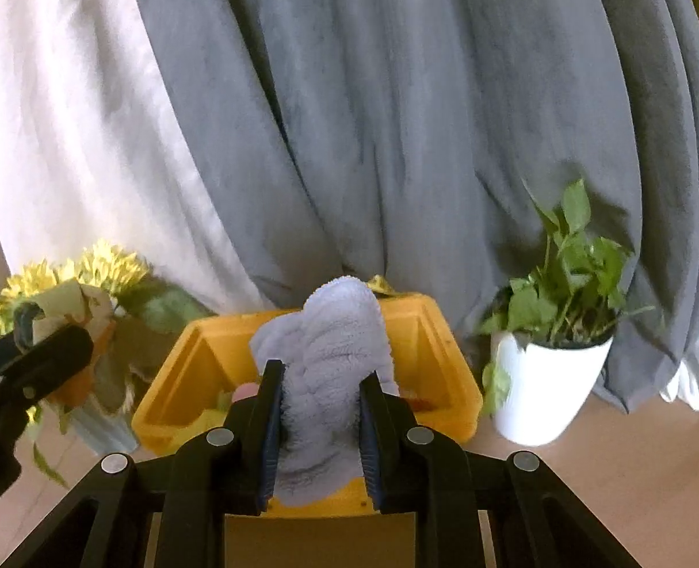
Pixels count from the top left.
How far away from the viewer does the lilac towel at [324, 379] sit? The depth is 95 millimeters.
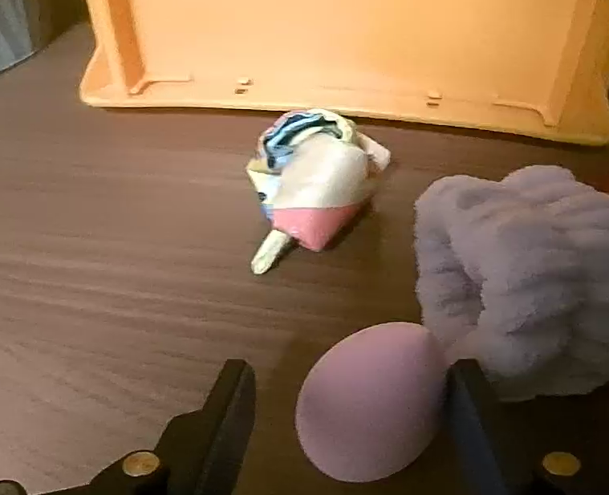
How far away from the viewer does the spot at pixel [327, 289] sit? The depth is 174 millimeters.
